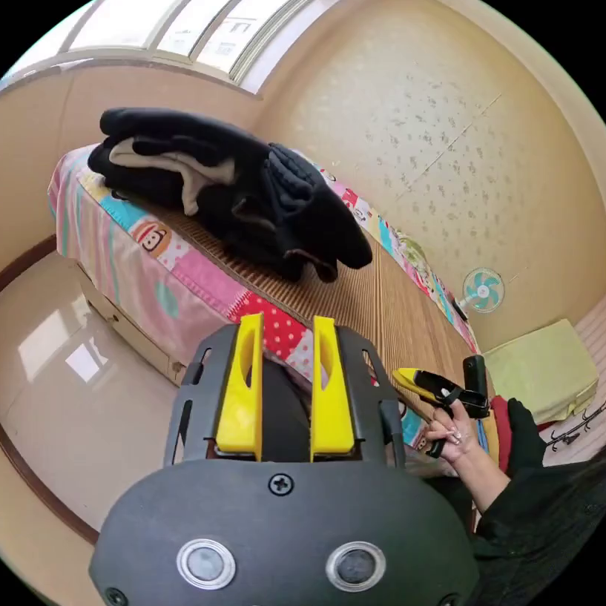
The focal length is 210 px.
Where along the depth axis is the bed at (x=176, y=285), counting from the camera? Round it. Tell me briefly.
About 0.40 meters from the camera.
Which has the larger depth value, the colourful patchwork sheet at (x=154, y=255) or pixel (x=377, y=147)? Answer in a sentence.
I think pixel (x=377, y=147).
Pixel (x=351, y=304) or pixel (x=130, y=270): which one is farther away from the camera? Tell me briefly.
Pixel (x=351, y=304), I'd say.
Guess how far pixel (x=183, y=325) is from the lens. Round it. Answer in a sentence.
It's roughly 0.46 meters from the lens.
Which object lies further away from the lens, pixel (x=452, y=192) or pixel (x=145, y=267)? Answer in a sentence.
Pixel (x=452, y=192) is deeper.
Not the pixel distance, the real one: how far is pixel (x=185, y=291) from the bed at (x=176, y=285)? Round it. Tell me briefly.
Best guess: 0.03 meters.
